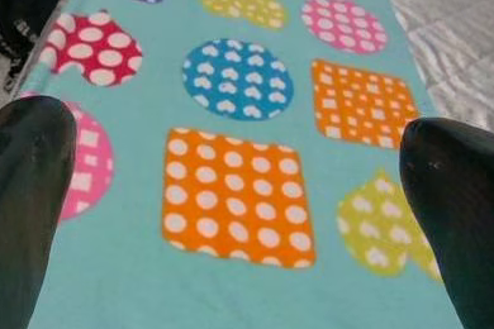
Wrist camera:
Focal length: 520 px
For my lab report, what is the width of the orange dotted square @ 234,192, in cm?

roughly 13.4 cm

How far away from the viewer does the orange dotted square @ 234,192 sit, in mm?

roughly 471 mm

